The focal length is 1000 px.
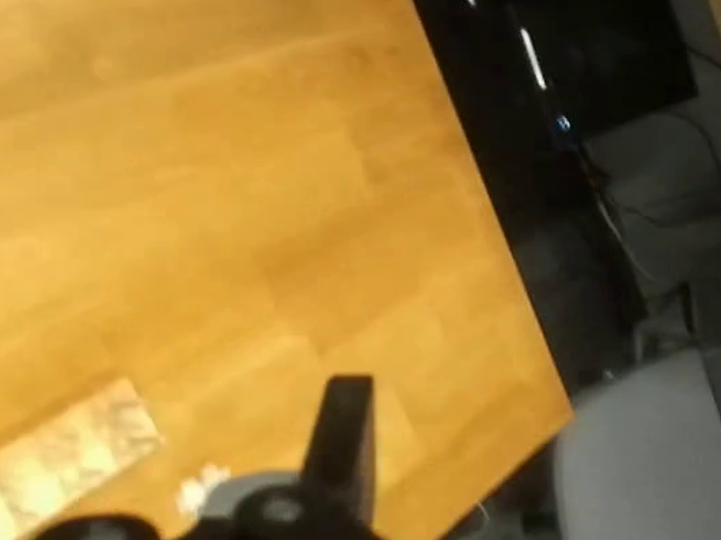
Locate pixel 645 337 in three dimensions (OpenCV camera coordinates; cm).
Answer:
(64.3, 15.2, 219.4)

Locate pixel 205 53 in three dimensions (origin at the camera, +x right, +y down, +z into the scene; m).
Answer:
(-0.118, -0.167, 0.791)

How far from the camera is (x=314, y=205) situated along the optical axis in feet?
2.72

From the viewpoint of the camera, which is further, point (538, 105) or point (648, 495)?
point (538, 105)

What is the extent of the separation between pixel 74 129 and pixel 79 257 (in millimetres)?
89

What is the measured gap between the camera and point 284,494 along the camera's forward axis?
0.385 feet

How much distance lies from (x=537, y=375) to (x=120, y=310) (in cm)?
43.6

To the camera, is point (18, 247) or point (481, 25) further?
point (481, 25)

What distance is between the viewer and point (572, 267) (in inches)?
82.11

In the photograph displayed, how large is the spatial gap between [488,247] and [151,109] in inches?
14.07

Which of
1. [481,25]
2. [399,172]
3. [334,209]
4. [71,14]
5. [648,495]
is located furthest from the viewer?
[481,25]

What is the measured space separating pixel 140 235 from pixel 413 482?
308 millimetres

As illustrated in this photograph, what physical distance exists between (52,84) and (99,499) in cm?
28.2

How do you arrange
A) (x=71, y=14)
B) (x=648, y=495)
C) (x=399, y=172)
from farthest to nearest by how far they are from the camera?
(x=648, y=495)
(x=399, y=172)
(x=71, y=14)

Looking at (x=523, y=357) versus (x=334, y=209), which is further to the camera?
(x=523, y=357)

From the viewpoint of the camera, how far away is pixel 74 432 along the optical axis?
2.181 ft

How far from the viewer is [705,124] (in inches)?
82.29

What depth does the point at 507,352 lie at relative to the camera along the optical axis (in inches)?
37.20

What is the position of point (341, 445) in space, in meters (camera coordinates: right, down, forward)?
(-0.002, 0.023, 0.132)

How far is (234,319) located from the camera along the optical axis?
0.76 meters

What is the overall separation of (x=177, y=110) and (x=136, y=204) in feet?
0.28

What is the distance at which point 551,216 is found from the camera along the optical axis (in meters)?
2.06

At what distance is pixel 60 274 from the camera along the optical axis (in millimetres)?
683
